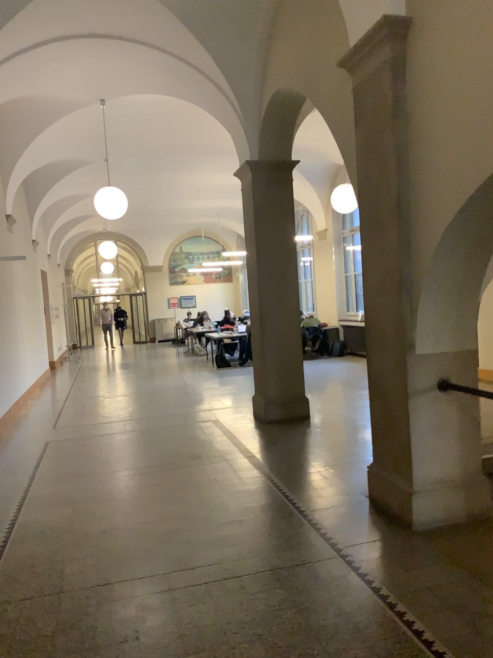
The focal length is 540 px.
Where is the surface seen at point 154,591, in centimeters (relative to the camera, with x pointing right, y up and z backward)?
(-50, -148, -300)

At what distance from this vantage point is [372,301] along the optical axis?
405cm

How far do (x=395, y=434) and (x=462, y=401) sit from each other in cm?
50

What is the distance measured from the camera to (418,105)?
11.1 ft

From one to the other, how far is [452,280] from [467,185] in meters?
0.69

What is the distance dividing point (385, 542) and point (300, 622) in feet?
3.23

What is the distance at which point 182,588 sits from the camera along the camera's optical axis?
3.01 m

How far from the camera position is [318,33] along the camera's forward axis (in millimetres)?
4629

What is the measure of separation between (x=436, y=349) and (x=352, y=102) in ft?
6.39

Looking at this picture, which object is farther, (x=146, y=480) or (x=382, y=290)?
(x=146, y=480)

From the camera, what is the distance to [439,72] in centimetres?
315

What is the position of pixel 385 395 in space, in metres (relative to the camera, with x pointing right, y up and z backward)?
(1.01, -0.53, -3.92)

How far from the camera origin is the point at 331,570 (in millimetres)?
3105

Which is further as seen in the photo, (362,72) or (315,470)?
(315,470)

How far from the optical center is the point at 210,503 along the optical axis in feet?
13.9

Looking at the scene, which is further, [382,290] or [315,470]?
[315,470]

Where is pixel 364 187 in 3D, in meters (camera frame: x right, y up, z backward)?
(0.86, 0.96, -3.92)

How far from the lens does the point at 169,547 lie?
351 cm

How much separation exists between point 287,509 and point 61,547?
1.59 m

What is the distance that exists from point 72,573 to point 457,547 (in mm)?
2323

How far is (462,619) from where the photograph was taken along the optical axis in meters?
2.58
